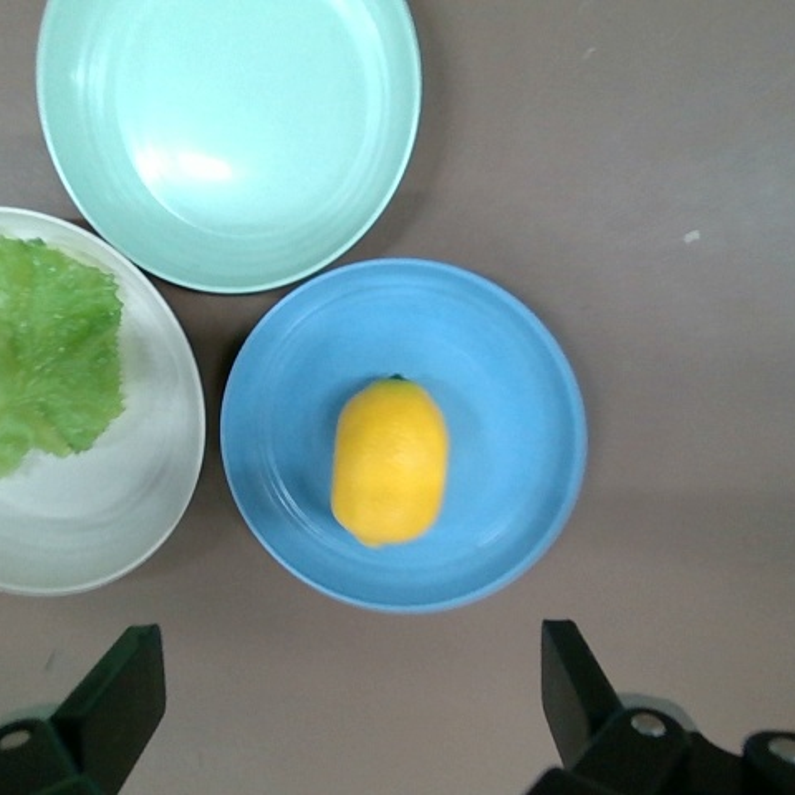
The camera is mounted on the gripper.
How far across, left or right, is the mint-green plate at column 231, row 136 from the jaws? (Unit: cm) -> Probably 7.3 centimeters to the left.
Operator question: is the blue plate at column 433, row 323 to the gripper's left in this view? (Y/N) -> N
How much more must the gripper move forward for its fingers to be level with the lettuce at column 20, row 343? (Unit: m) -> 0.187 meters along the approach axis.
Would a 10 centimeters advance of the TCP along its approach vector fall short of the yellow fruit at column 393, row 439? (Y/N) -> Y
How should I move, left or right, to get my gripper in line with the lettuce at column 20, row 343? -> Left, as far as I can tell.
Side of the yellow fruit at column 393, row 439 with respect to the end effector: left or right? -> My answer: right.
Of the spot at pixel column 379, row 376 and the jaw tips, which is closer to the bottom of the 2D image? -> The jaw tips are nearer the bottom of the 2D image than the spot at pixel column 379, row 376.
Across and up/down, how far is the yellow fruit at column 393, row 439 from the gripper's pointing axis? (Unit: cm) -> Shift 1.1 centimeters to the right and 2.4 centimeters up.
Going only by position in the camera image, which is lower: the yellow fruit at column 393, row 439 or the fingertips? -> The fingertips are lower in the camera image.
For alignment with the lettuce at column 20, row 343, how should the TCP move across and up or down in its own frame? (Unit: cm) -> The alignment correction needed for the lettuce at column 20, row 343 in the gripper's own frame is 18.7 centimeters to the left and 6.9 centimeters up.
